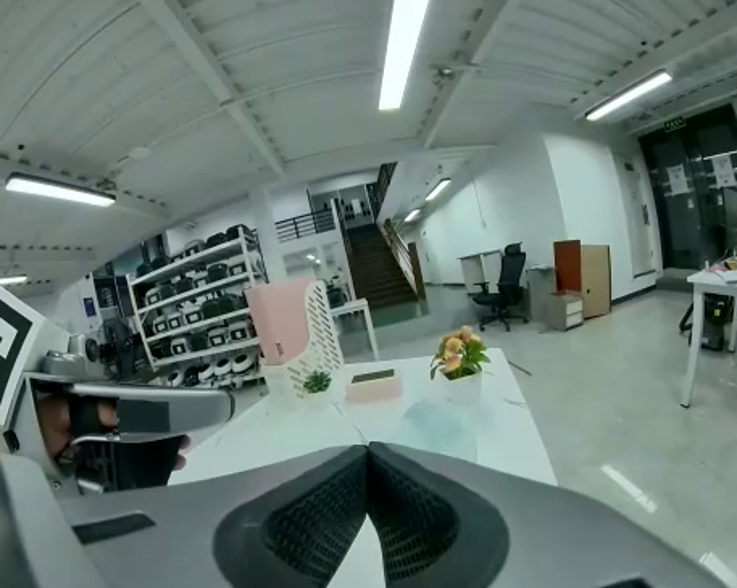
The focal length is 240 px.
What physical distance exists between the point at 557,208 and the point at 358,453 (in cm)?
362.7

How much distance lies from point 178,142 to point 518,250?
4209 mm

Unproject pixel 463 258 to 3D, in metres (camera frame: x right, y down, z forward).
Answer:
(1.679, -0.650, 4.170)

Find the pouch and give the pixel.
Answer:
[442,427]

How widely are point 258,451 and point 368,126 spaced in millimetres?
3462

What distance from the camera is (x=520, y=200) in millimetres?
3164

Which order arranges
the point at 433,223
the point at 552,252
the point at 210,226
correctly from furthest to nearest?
the point at 433,223 > the point at 210,226 > the point at 552,252

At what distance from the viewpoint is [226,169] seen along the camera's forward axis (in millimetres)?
2872

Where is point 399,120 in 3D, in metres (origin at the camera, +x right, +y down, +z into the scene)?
(0.377, -2.215, 2.787)

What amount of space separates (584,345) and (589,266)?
3.596 feet

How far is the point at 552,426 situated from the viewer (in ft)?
3.51

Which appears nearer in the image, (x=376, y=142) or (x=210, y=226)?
(x=376, y=142)

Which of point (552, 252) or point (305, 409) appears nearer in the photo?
point (305, 409)

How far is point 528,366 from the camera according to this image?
1.80 m

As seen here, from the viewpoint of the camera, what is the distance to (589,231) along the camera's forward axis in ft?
8.16

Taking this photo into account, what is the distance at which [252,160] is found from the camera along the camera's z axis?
9.414 feet

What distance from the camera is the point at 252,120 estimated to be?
80.87 inches

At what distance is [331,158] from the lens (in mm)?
3270
